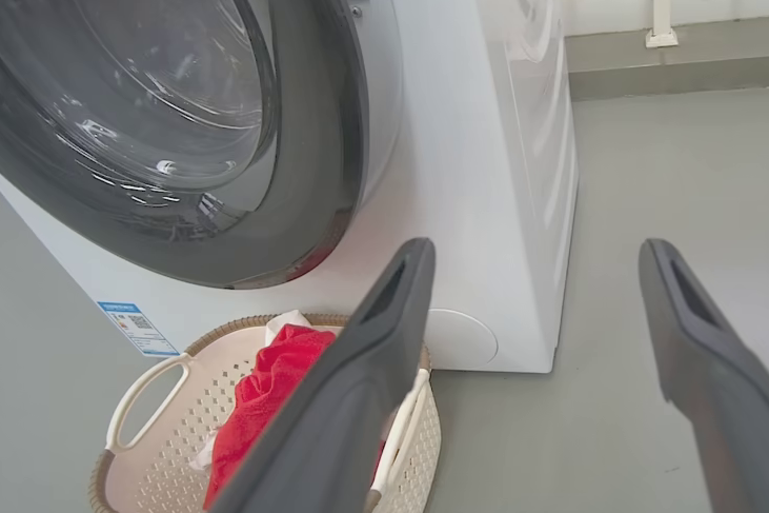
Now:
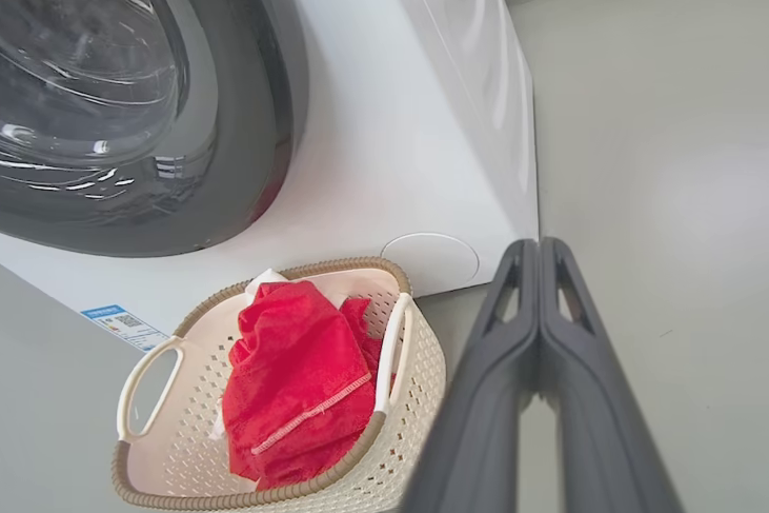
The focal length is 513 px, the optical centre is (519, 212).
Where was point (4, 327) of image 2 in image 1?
[8, 288]
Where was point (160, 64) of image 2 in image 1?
[250, 104]
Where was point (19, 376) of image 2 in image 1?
[9, 343]
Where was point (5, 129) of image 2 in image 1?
[94, 122]
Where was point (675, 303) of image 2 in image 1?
[683, 440]
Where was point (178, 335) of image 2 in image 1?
[189, 353]
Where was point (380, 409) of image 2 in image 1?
[377, 487]
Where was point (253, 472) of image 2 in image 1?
out of view
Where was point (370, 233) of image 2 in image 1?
hidden
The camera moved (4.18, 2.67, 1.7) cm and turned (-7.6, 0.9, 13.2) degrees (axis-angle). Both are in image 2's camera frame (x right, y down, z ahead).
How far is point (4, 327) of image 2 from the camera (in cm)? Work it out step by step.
Match in image 1: (8, 288)
Lens distortion: too large to triangulate
Depth by eye ≈ 104.9 cm
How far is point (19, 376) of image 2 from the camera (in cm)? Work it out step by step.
Match in image 1: (9, 343)
Lens distortion: too large to triangulate
Depth by eye ≈ 91.2 cm
